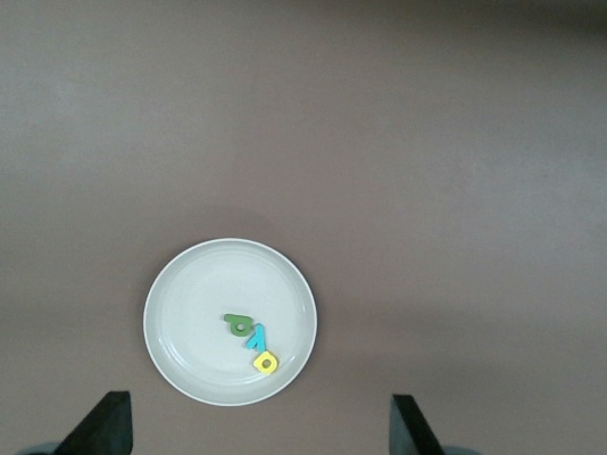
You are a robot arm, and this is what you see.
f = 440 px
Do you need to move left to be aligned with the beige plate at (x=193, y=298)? yes
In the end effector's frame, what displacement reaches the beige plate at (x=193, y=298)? left: 10.3 cm, then down: 4.5 cm, then forward: 35.0 cm
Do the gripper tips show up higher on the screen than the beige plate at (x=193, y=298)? no
